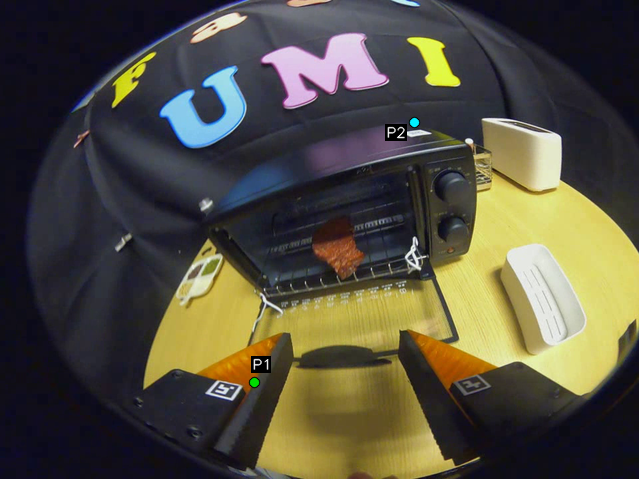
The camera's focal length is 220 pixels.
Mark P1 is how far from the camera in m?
0.077 m, roughly.
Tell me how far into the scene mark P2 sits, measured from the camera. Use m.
Mark P2 sits about 0.577 m away.
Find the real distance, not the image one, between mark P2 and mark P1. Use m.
~0.803 m
